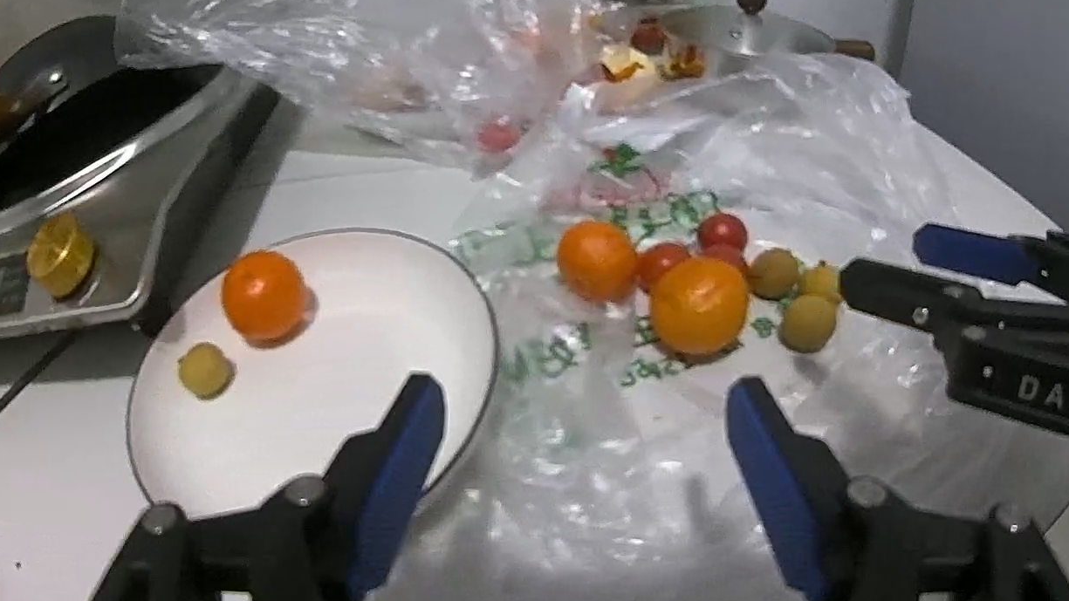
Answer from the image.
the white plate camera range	9.8 inches
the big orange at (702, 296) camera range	8.6 inches
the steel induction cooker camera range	9.7 inches
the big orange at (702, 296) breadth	1.7 inches
